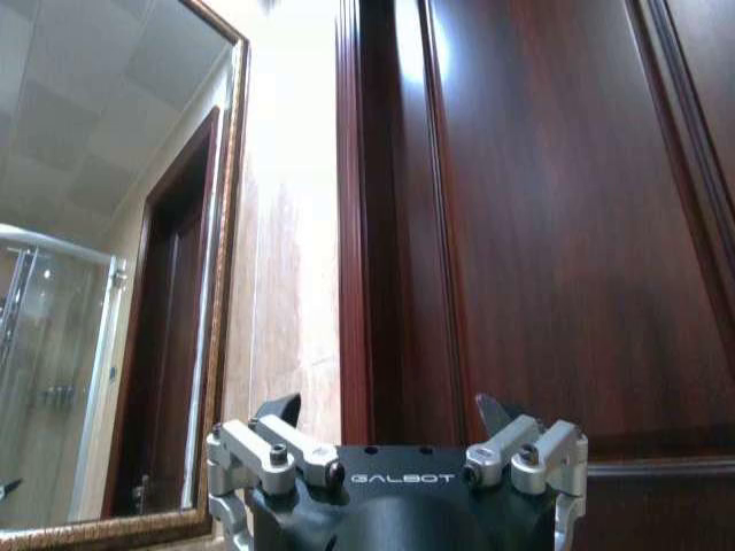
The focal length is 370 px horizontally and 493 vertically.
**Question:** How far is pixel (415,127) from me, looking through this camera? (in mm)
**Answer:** 893 mm

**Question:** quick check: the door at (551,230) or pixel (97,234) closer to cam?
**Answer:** the door at (551,230)

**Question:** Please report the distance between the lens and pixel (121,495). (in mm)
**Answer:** 1501 mm

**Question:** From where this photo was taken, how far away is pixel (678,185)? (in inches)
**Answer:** 20.4 in

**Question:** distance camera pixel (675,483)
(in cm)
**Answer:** 46.2 cm

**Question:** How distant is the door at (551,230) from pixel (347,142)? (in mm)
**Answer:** 466 mm

